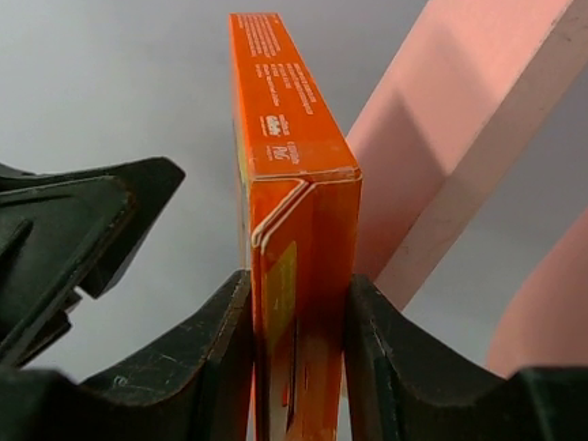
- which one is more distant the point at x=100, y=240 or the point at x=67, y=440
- The point at x=100, y=240
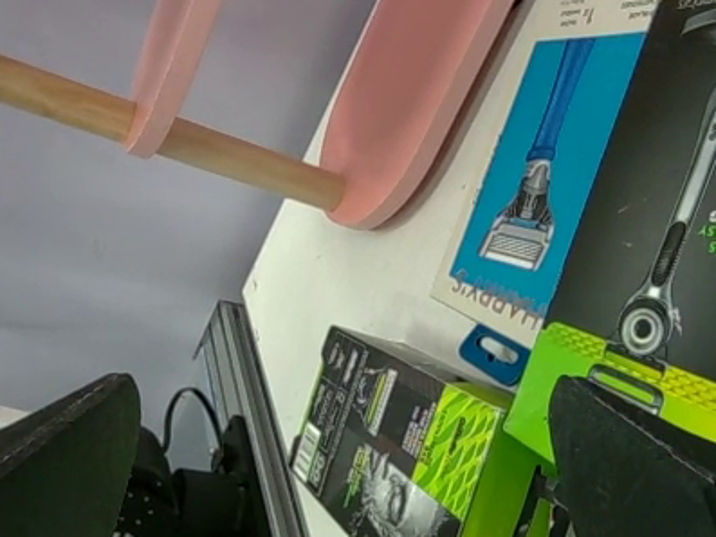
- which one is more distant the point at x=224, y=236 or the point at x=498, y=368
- The point at x=224, y=236
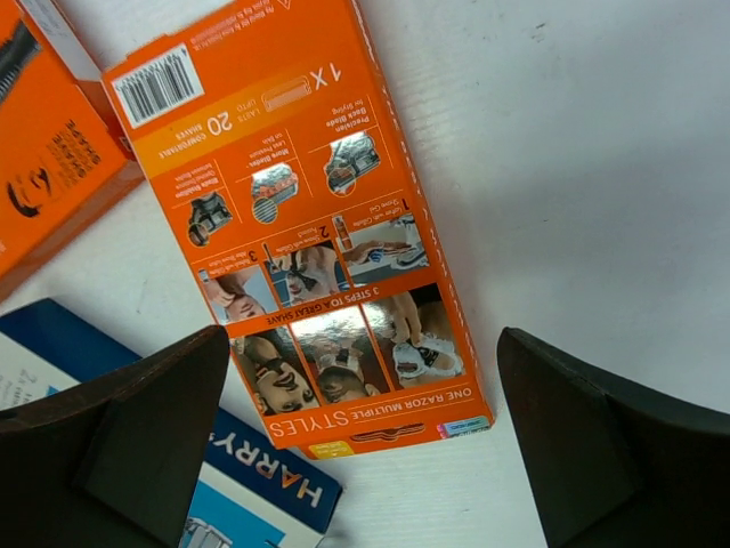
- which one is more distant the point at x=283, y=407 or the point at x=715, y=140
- The point at x=283, y=407
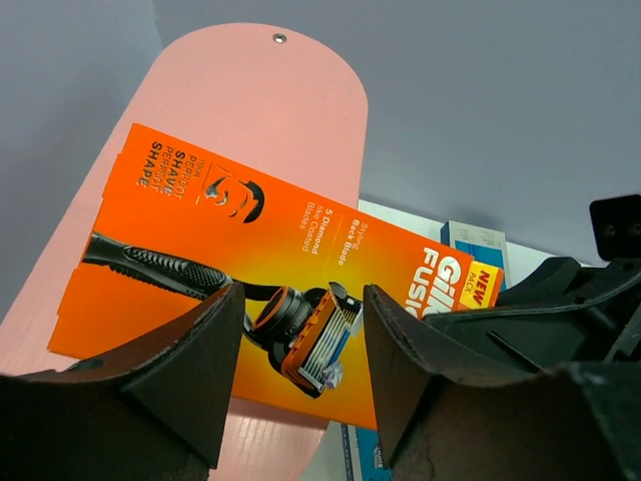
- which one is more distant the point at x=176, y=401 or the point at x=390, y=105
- The point at x=390, y=105
